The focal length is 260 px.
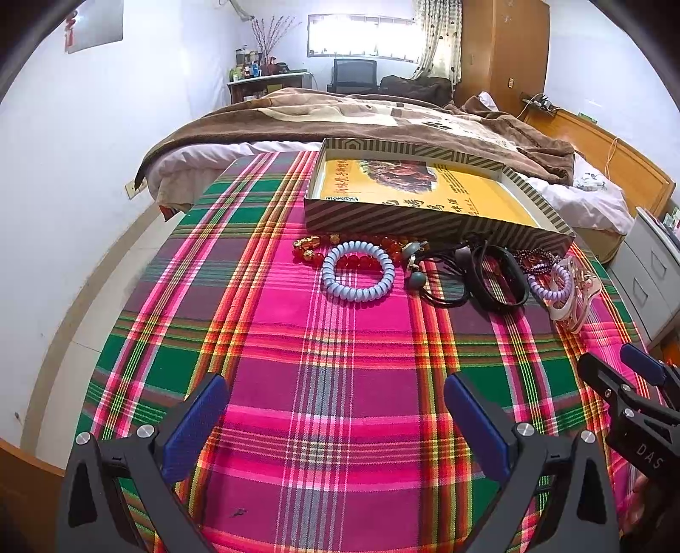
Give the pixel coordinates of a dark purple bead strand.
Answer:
[537, 260]

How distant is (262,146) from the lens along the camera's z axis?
567 mm

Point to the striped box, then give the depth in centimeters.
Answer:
[424,221], 22.5 centimeters

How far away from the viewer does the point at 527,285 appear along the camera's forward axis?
0.587 feet

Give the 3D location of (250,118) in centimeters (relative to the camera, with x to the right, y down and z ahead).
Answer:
(-28.2, -58.3, 67.3)

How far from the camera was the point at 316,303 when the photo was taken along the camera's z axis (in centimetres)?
18.7

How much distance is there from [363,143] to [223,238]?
28.0 centimetres

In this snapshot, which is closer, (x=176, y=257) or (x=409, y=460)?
(x=409, y=460)

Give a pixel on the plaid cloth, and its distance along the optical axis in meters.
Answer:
(340, 361), 0.157 meters

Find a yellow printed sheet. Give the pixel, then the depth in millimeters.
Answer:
(459, 192), 314 millimeters

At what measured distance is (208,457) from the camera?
0.366 ft

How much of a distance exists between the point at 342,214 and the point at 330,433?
17.8 centimetres

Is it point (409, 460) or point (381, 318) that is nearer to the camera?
point (409, 460)

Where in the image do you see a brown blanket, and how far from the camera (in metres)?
[340,115], 0.833 metres

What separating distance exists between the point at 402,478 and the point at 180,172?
30.97 inches

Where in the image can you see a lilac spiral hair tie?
[551, 284]

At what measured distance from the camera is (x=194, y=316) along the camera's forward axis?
0.575 ft

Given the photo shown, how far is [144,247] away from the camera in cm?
106.7

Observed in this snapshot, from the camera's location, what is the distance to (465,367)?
0.15m

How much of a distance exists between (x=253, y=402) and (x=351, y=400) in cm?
5.6

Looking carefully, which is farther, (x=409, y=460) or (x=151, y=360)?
(x=151, y=360)

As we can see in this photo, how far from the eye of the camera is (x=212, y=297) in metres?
0.19

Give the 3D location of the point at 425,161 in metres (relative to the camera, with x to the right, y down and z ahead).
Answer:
(0.149, -0.232, 0.382)
